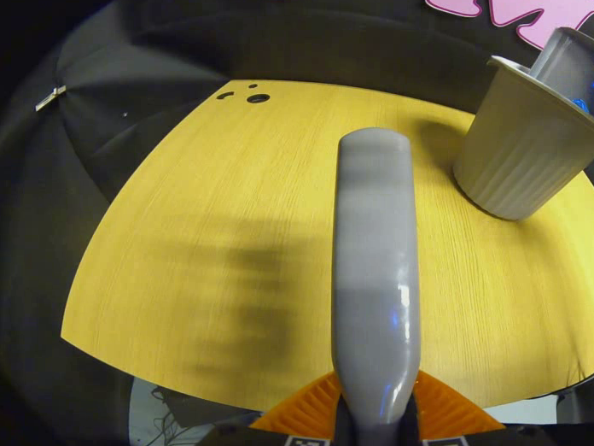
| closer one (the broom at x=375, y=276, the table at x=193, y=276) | the broom |
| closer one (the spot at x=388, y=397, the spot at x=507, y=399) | the spot at x=388, y=397 |
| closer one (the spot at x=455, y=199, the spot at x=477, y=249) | the spot at x=477, y=249 |
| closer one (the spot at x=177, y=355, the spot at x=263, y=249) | the spot at x=177, y=355 |
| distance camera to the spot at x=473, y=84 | 50.9 cm |
